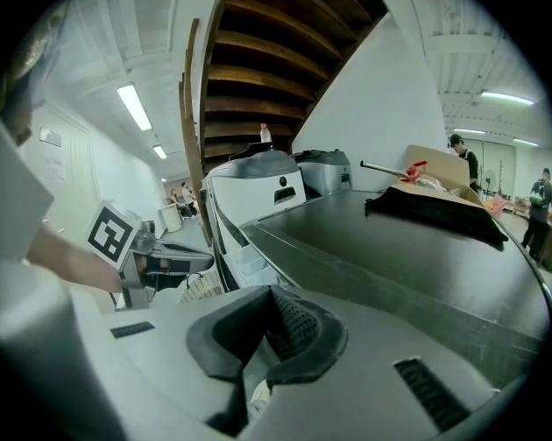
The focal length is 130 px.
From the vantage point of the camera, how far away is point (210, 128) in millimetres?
1059

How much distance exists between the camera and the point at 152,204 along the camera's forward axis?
112.55 inches

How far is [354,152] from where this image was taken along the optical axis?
1177mm

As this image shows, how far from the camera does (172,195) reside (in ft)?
11.534

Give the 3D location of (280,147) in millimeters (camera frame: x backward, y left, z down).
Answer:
(-1848, -75, -1106)

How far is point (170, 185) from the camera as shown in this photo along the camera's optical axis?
3.496m

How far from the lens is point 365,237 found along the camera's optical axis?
0.192 m

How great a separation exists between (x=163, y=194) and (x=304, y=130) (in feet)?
14.399

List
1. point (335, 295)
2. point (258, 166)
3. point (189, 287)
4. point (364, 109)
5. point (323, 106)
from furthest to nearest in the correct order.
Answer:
1. point (323, 106)
2. point (364, 109)
3. point (189, 287)
4. point (258, 166)
5. point (335, 295)

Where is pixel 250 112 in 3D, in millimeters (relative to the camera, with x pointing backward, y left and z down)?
(-1056, 247, -1048)

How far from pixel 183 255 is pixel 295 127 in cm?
192.8

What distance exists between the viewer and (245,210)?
600mm

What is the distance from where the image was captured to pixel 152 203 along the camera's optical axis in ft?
9.408

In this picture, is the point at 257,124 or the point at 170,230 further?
the point at 170,230

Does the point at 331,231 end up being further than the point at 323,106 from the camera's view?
No

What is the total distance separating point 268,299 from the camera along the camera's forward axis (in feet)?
0.312

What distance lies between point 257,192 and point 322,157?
709mm

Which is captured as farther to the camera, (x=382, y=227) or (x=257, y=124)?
(x=257, y=124)

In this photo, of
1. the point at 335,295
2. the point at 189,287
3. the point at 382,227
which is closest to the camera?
the point at 335,295

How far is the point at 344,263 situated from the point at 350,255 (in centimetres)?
2.1

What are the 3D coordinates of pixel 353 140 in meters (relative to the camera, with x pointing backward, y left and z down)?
(-1.131, -0.801, -0.825)

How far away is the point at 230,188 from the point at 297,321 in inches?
23.84

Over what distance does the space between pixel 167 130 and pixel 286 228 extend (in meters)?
3.807
